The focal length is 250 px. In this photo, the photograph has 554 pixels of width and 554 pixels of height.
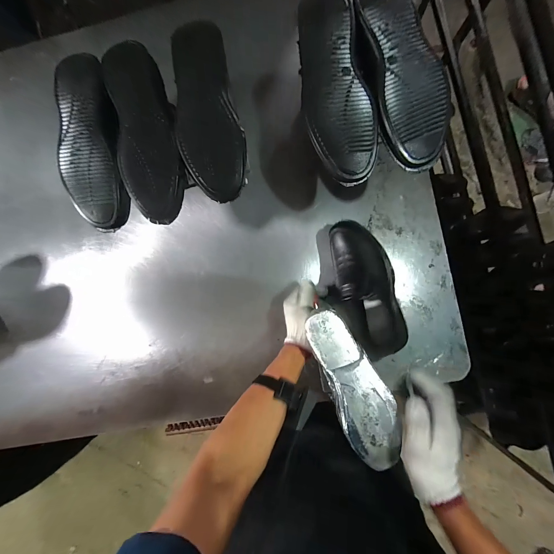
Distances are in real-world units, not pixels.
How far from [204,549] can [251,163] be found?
0.612 metres

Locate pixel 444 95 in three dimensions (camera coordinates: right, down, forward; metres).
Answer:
(0.246, -0.267, 0.366)

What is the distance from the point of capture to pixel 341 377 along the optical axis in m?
0.390

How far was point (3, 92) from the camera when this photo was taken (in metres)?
0.611

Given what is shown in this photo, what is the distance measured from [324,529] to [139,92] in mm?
773

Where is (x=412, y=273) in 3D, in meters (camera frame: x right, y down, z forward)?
(0.297, -0.009, 0.548)

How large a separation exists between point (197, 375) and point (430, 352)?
0.533 m

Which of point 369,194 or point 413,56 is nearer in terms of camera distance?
point 413,56

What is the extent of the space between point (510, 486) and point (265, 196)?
6.149 ft

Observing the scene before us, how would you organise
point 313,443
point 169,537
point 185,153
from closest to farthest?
point 169,537 → point 185,153 → point 313,443

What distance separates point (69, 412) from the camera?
0.613 metres

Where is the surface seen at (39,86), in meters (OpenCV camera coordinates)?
(-0.611, -0.489, 0.642)

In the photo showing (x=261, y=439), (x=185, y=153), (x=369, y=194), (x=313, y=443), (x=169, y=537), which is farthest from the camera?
(x=369, y=194)

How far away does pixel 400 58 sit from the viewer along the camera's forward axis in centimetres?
37.1

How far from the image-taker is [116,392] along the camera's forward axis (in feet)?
2.005

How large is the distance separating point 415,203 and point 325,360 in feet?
1.336

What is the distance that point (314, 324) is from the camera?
0.397 meters

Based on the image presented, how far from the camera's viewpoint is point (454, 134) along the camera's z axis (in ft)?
2.928

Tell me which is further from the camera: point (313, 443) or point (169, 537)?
point (313, 443)

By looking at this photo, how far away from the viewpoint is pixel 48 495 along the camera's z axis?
4.283 feet

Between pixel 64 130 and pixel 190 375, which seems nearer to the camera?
pixel 64 130

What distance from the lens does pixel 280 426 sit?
0.397 m

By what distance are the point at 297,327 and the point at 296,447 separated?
0.223m
